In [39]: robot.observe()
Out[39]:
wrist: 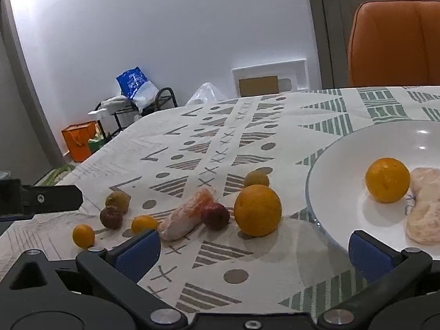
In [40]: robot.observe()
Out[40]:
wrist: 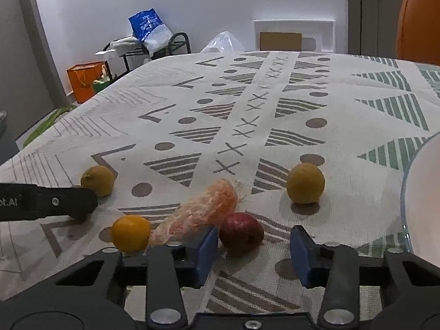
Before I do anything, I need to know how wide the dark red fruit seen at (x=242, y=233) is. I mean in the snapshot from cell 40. Around 1.0 inches, I'd say.
